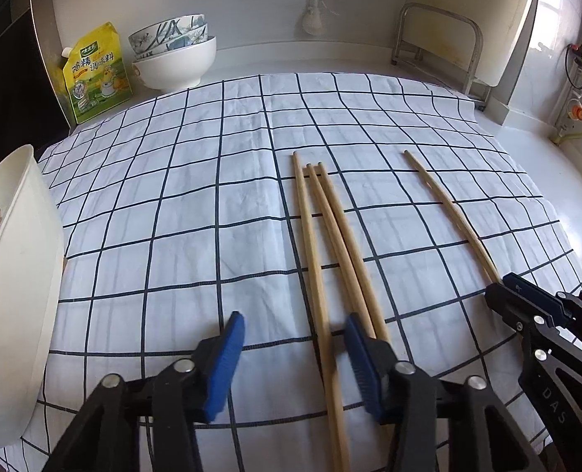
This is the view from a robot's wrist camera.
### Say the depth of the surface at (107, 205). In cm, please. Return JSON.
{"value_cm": 17.8}

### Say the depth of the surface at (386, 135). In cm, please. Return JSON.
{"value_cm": 23.1}

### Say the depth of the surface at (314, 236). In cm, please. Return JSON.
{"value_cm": 15.4}

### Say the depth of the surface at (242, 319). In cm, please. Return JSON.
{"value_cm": 11.9}

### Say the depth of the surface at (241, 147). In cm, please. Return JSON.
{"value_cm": 21.2}

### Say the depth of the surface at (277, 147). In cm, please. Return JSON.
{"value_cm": 21.3}

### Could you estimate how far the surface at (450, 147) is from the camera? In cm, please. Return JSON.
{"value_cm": 22.7}

